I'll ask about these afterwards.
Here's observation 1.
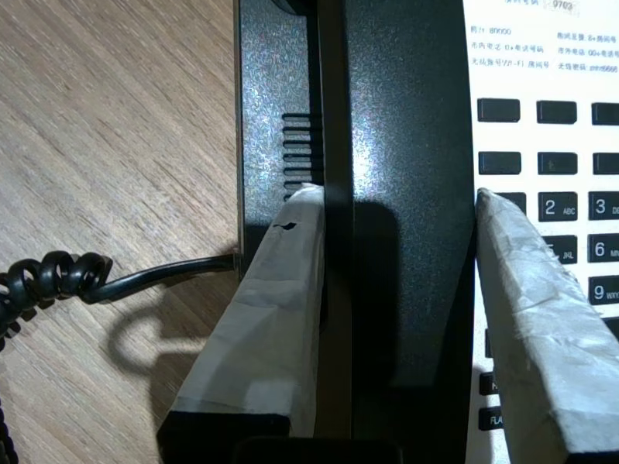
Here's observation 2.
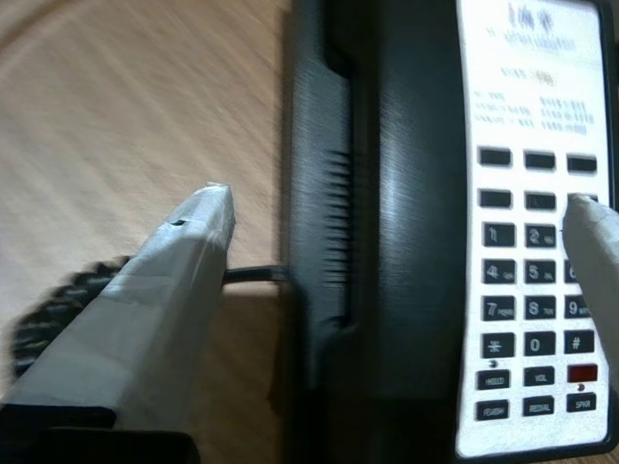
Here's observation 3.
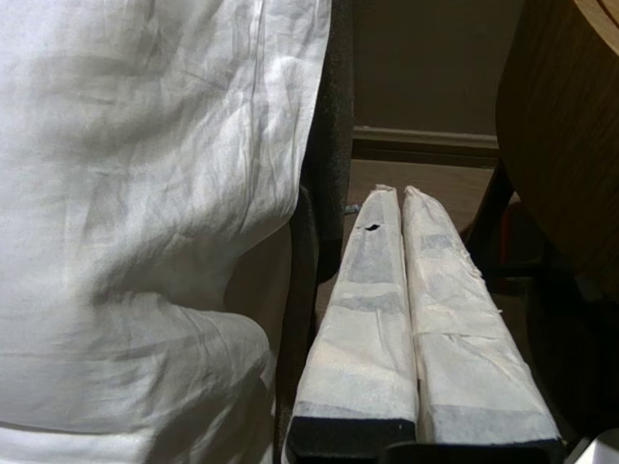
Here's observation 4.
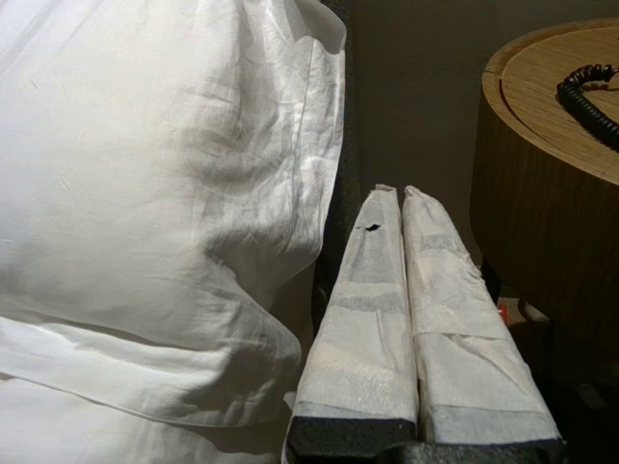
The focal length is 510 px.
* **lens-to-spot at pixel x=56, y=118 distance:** 321 mm
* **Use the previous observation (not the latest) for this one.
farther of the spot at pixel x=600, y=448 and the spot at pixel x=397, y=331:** the spot at pixel x=600, y=448
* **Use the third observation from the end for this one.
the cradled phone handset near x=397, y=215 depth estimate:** 163 mm
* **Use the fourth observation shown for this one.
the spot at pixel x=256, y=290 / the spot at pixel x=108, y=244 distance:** 110 mm
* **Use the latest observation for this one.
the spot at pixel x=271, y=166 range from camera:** 394 mm
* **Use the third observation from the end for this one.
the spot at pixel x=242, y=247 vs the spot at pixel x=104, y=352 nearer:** the spot at pixel x=104, y=352
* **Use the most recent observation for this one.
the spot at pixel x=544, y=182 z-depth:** 380 mm
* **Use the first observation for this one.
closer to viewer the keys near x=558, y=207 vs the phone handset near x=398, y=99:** the phone handset
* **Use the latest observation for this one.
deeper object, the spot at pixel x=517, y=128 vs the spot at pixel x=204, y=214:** the spot at pixel x=517, y=128
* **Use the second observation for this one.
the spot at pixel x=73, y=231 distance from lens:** 221 mm
